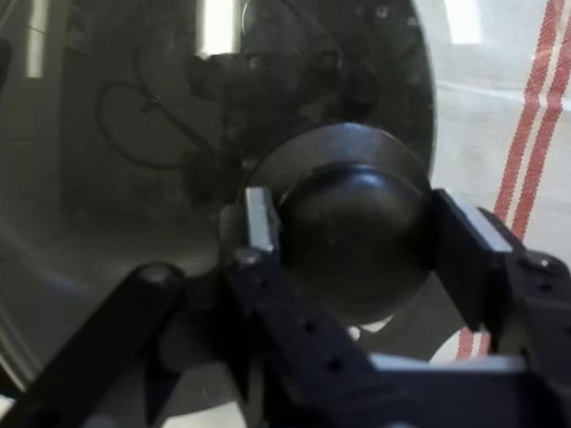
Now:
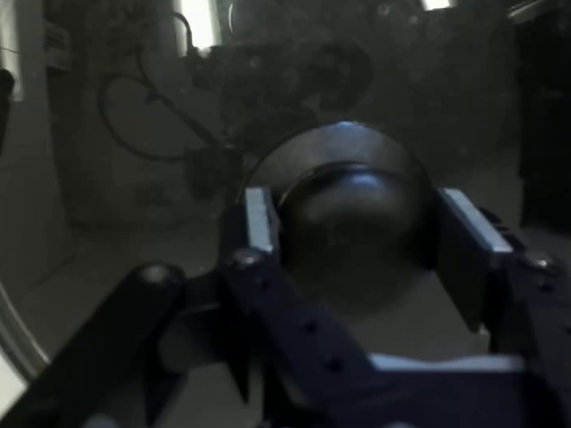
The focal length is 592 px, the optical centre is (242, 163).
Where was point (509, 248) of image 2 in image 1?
on the gripper
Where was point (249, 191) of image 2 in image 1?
moved
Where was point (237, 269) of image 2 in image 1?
on the gripper
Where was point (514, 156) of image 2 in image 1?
hidden
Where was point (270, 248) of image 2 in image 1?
on the gripper
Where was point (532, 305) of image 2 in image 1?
on the gripper
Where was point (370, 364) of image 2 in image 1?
on the gripper
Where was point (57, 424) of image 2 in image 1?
on the gripper
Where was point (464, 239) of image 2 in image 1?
on the gripper
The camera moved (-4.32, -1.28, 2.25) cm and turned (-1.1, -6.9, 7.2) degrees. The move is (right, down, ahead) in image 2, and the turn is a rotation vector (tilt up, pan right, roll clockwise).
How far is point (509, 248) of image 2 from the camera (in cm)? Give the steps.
Match in image 1: it moves with the camera, so can't triangulate
Depth by eye ≈ 13.3 cm
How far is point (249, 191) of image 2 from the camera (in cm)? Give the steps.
Match in image 1: it moved, so can't triangulate
Depth by eye ≈ 16.3 cm
